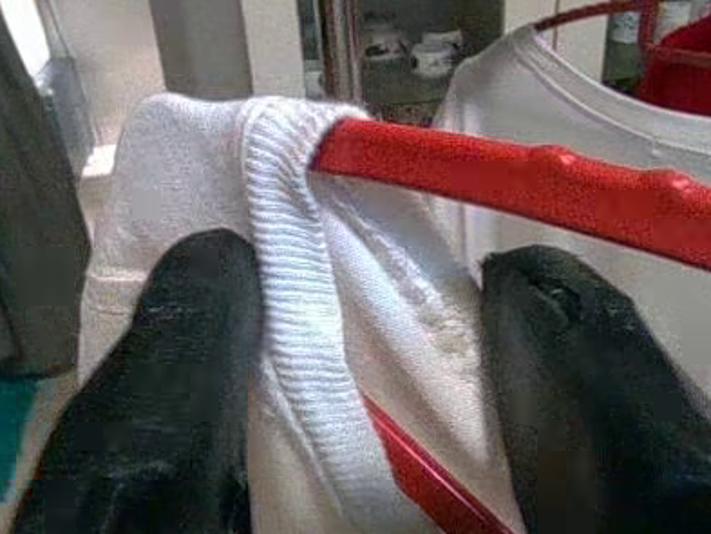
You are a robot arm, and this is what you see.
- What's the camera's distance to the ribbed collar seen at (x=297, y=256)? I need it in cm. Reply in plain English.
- Along the camera's viewing axis, the ribbed collar seen at (x=297, y=256) is 9.6 cm out.
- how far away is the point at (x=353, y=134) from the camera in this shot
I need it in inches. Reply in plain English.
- The z-distance from the camera to the point at (x=353, y=134) is 3.7 in.
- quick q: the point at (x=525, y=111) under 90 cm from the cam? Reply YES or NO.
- YES
